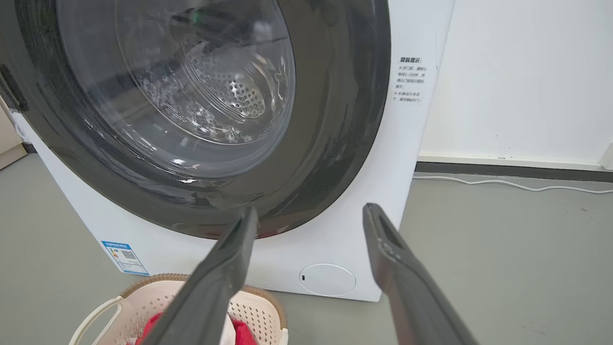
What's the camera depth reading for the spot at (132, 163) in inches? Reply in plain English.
Maybe 14.7 in.
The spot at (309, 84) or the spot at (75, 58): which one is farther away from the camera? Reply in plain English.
The spot at (75, 58) sits farther back.
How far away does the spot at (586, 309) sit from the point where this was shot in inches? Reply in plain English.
About 18.9 in.
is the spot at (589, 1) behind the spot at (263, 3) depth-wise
yes
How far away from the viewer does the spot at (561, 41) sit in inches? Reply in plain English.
About 22.4 in.
